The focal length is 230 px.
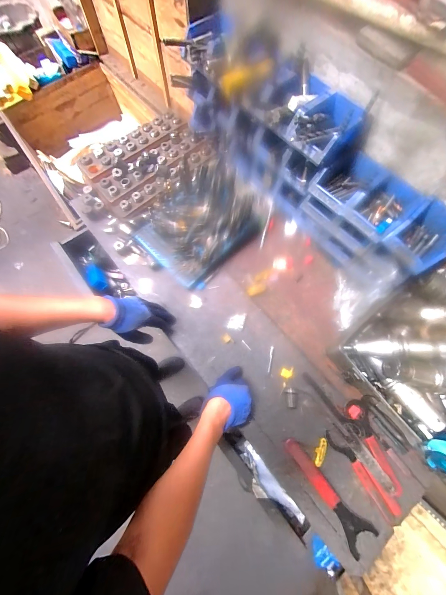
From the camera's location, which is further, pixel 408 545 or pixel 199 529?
pixel 199 529

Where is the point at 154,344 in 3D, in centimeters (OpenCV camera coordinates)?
(-39.8, 27.4, 134.6)

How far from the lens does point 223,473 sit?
1143mm

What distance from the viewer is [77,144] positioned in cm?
135.5

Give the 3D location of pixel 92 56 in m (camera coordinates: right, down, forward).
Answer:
(-0.628, -1.153, 1.115)

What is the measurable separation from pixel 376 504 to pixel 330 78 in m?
0.944

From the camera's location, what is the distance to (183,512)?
34.8cm

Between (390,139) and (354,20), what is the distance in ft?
0.752

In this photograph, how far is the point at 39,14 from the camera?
4.469 ft

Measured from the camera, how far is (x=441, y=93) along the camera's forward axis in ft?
1.339

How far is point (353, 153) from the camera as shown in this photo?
22.50 inches

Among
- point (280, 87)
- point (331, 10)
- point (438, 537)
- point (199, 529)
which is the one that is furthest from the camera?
point (199, 529)

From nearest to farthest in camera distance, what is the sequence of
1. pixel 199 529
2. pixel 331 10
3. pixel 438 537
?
pixel 331 10
pixel 438 537
pixel 199 529

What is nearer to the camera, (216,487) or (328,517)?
(328,517)

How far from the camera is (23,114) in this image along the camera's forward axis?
116.8cm

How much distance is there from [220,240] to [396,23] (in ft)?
1.688

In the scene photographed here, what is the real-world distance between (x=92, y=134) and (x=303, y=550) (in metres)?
2.422

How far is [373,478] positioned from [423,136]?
28.66 inches

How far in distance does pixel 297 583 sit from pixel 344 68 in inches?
72.55

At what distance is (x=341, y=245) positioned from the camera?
0.633 m

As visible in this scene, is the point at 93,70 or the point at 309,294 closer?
the point at 309,294

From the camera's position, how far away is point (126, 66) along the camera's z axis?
1.136 metres

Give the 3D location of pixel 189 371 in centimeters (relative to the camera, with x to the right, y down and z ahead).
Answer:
(-18.6, 41.6, 130.4)
